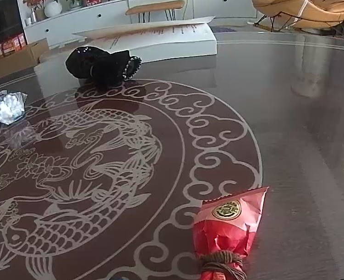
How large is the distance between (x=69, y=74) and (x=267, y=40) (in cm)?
32.4

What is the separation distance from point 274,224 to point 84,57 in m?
0.311

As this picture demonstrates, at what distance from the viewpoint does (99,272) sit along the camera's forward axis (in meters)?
0.140

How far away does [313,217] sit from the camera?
0.480ft

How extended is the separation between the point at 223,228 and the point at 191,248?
3.2 centimetres

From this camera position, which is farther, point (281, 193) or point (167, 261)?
point (281, 193)

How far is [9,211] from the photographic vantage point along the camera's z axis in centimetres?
19.3

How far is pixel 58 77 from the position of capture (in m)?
0.425

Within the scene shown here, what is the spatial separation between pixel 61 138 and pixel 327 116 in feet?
0.826

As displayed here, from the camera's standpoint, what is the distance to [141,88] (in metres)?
0.322

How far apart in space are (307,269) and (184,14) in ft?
9.038

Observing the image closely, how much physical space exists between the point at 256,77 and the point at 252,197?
213 mm

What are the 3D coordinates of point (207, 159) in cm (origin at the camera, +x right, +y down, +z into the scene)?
(2.6, 1.4, 20.3)

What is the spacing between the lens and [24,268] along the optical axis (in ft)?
0.485

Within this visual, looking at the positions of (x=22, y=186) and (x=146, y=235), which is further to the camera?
(x=22, y=186)

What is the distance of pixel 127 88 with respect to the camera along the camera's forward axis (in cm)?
33.0

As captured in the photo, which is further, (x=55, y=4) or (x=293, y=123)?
(x=55, y=4)

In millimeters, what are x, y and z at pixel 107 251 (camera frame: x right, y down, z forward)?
(-39, 61, 150)

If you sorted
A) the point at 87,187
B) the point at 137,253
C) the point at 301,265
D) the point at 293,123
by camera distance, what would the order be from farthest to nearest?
the point at 293,123, the point at 87,187, the point at 137,253, the point at 301,265

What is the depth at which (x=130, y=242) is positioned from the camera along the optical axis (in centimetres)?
15.3

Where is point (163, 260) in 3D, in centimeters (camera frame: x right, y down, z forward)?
(-0.6, 6.3, 14.0)

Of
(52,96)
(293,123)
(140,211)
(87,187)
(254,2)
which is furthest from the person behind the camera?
(254,2)

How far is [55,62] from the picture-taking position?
512mm
